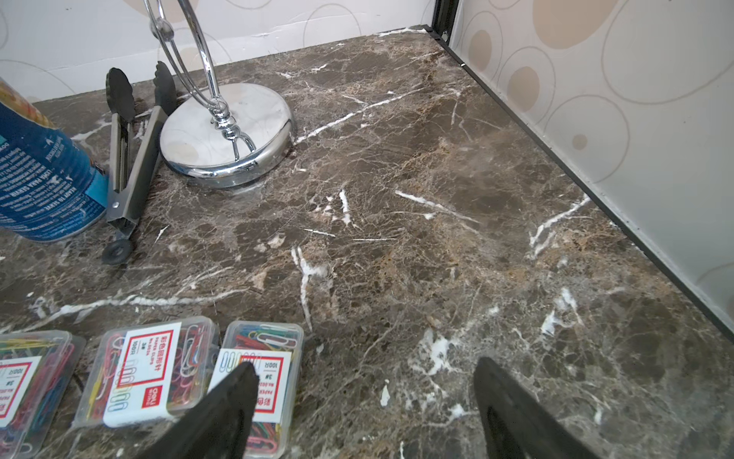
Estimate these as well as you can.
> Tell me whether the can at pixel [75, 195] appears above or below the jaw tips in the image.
Above.
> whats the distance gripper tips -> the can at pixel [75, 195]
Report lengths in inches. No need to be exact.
About 12 in.
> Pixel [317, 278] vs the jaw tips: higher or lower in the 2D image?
Higher.
